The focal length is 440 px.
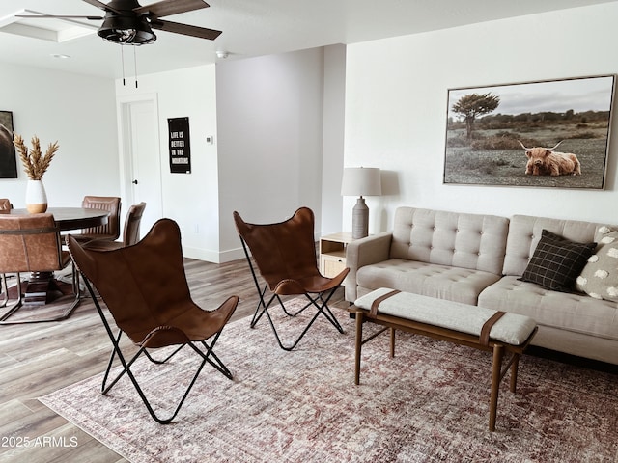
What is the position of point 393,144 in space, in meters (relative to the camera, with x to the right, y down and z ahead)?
(0.81, -0.84, 4.24)

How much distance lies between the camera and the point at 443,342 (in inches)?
127

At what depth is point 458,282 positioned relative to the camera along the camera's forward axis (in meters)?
3.17

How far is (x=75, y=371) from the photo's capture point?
2.74m

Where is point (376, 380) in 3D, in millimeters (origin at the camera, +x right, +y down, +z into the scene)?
(402, 893, 2648)

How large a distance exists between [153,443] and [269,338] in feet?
4.30

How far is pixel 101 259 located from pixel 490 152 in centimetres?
305

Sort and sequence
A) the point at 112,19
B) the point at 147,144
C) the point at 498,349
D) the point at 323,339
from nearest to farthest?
the point at 498,349
the point at 112,19
the point at 323,339
the point at 147,144

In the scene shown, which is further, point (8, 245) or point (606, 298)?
point (8, 245)

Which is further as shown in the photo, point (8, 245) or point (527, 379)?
point (8, 245)

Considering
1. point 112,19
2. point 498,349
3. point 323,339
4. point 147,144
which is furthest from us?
point 147,144

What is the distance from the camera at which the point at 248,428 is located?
216 centimetres

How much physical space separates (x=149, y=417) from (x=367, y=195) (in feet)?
8.50

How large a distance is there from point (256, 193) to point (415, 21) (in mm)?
3069

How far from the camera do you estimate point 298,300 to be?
4.15 meters

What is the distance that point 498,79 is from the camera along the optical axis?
11.9ft

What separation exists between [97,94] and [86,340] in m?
4.32

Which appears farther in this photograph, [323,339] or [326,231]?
[326,231]

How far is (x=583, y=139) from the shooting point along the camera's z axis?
10.8 ft

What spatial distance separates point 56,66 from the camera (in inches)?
216

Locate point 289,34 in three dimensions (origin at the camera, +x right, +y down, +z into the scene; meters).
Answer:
(-0.18, -1.78, 3.99)

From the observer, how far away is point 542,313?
275cm

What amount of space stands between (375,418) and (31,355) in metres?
2.32
